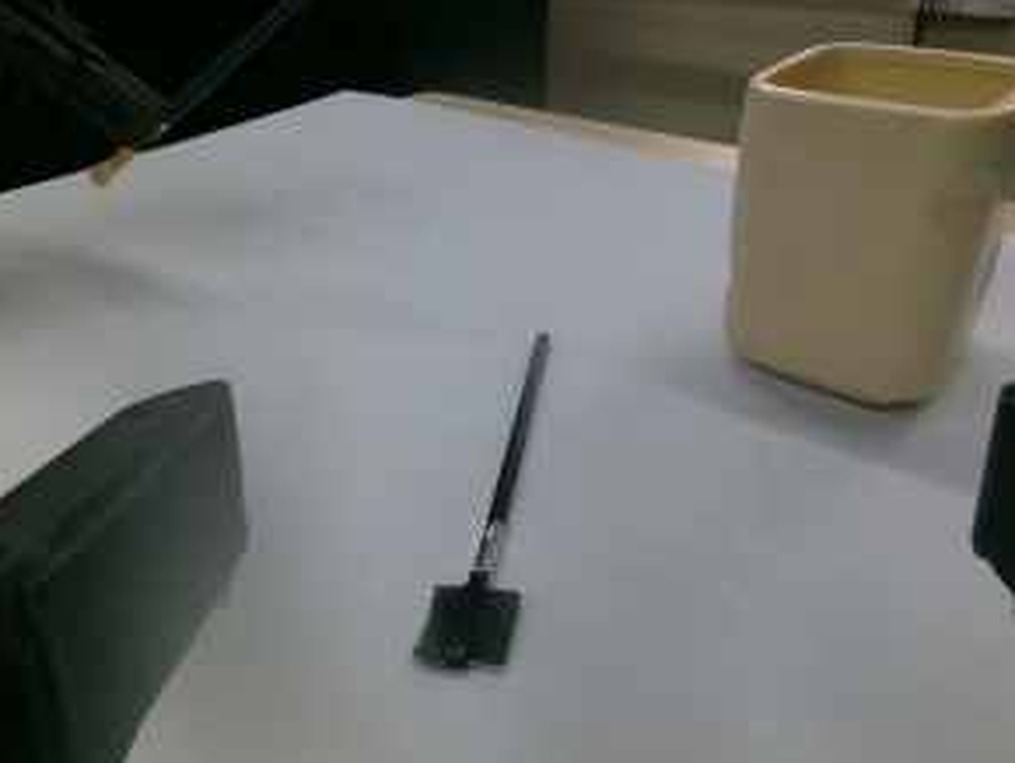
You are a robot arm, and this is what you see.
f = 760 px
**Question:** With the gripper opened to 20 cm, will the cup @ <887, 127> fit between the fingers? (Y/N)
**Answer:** Y

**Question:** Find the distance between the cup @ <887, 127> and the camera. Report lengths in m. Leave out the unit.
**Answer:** 0.225

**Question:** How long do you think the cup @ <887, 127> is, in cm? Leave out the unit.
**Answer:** 13.2

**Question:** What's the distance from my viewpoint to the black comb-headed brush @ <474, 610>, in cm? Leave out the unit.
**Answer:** 21.0

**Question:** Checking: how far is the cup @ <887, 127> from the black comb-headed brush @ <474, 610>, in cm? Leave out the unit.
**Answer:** 18.5

